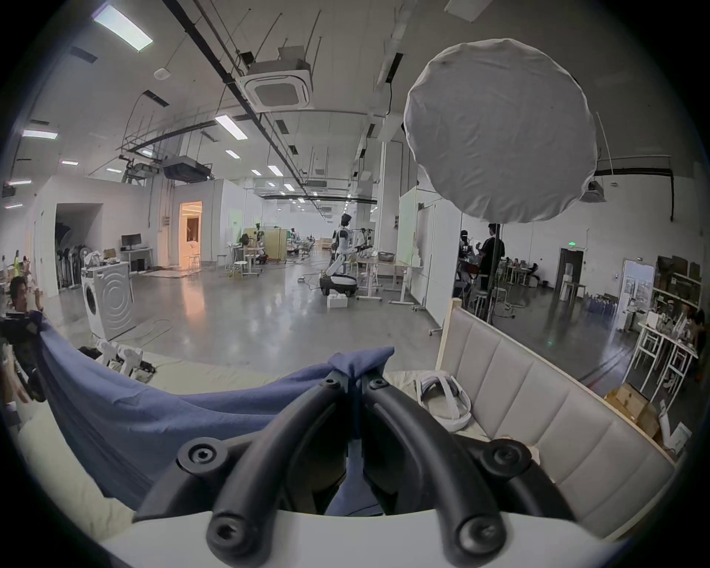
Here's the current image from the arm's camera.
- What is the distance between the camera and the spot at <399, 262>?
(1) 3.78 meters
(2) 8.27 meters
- 1
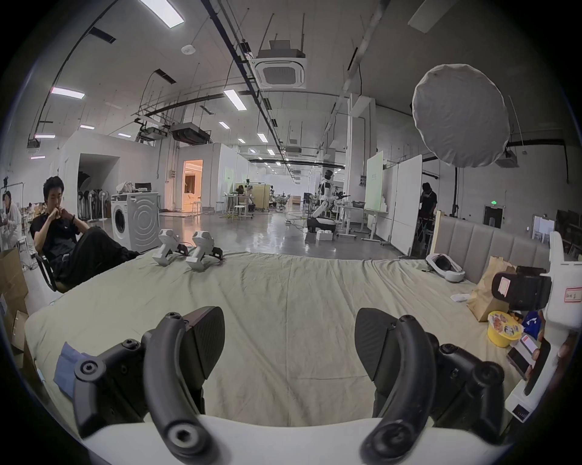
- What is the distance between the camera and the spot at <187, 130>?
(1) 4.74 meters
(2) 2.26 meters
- 1
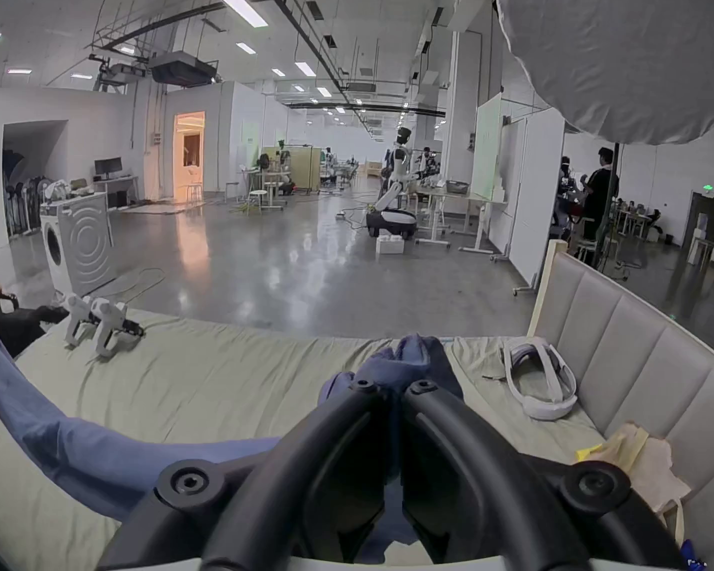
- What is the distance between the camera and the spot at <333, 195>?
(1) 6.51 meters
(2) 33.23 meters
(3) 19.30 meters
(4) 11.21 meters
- 1
